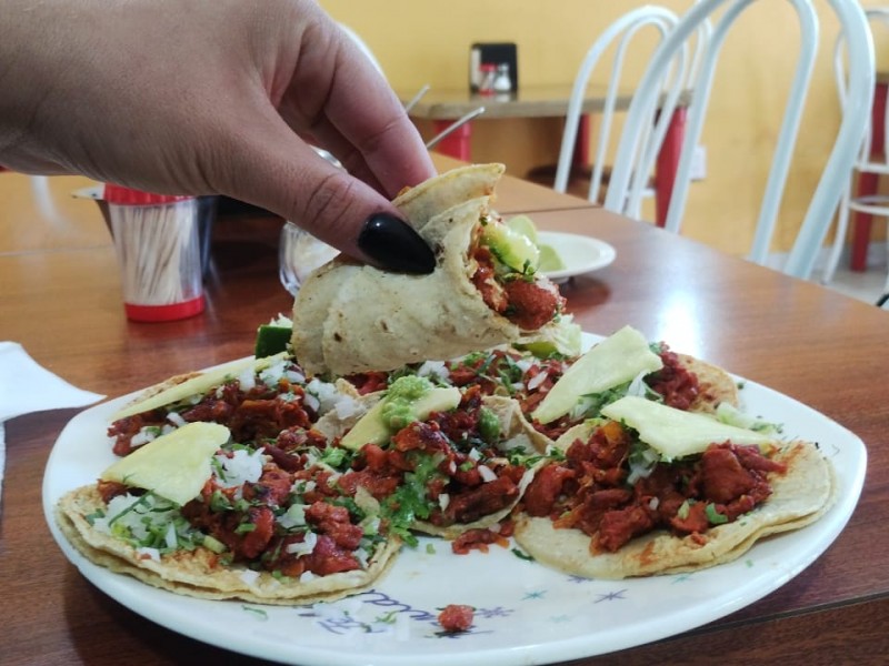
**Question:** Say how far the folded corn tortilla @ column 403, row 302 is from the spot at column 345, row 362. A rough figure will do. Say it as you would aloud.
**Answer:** three centimetres

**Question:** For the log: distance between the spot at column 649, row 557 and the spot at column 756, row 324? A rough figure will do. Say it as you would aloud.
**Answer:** twenty-two centimetres

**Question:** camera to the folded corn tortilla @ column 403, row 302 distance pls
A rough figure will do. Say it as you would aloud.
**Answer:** forty-six centimetres

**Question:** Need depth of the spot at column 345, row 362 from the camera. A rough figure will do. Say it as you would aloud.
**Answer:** forty-eight centimetres

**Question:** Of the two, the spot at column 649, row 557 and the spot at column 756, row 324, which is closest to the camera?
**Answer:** the spot at column 649, row 557

